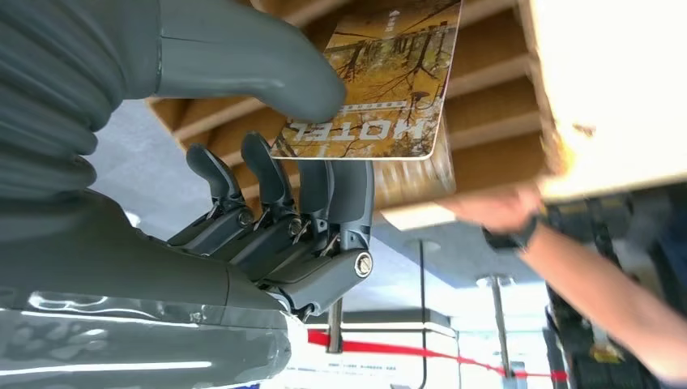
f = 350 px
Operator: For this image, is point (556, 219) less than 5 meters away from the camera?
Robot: Yes.
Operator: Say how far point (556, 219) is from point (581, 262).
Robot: 1.91 meters.
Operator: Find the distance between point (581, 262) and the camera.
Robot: 0.49 meters.
